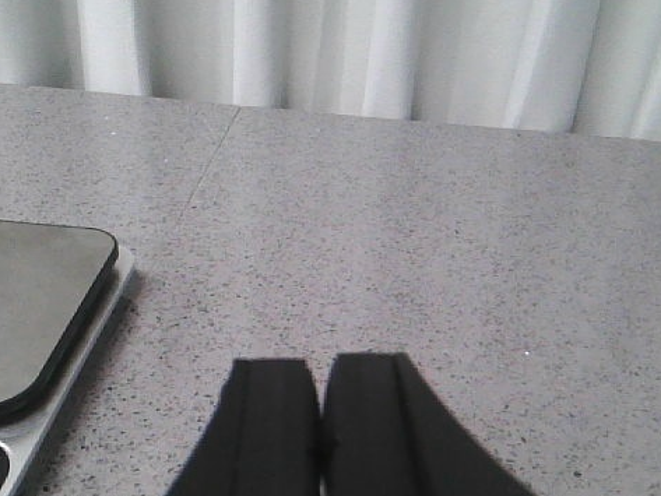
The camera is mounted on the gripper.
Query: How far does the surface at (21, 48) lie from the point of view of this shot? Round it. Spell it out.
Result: Twenty-seven inches
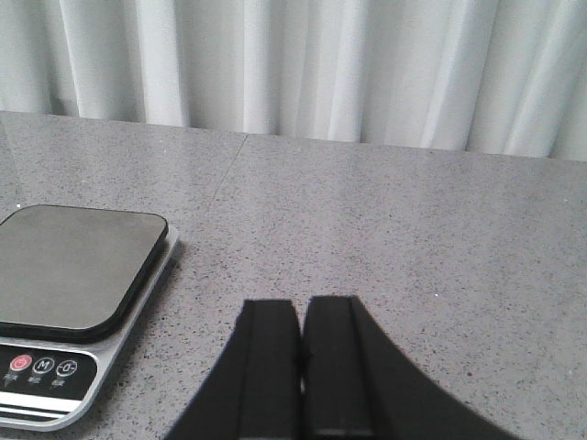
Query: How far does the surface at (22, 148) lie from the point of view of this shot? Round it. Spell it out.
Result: Twenty-four inches
